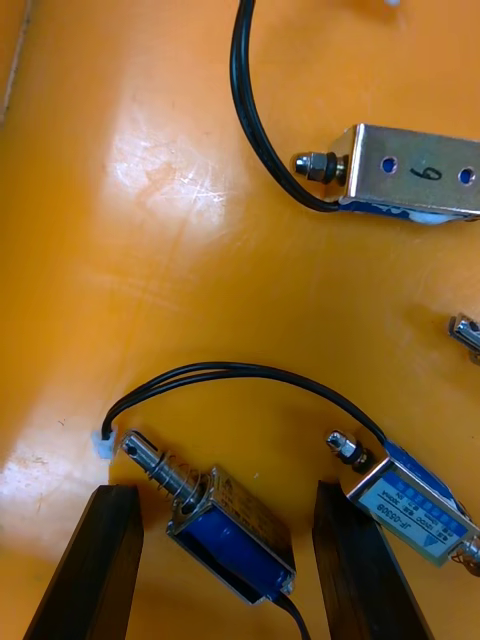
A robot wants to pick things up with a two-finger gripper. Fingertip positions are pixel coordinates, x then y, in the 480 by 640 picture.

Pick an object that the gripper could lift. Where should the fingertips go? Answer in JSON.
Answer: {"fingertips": [[159, 547], [267, 457]]}

